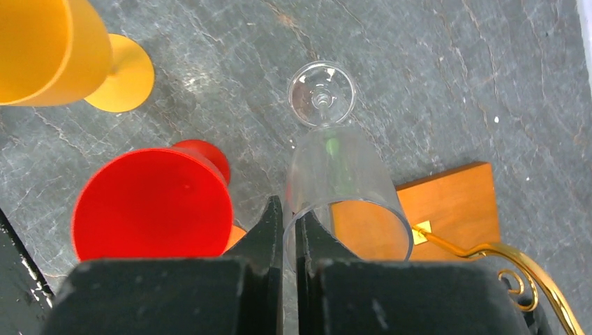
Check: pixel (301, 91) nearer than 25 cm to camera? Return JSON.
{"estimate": false}
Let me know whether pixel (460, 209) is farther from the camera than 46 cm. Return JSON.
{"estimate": false}
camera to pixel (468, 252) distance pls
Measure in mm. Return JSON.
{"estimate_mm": 283}
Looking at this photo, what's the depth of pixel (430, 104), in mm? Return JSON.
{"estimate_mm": 363}
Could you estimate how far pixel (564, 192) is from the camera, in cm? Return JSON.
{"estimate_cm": 42.1}
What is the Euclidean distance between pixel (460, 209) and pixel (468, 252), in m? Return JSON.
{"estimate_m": 0.098}
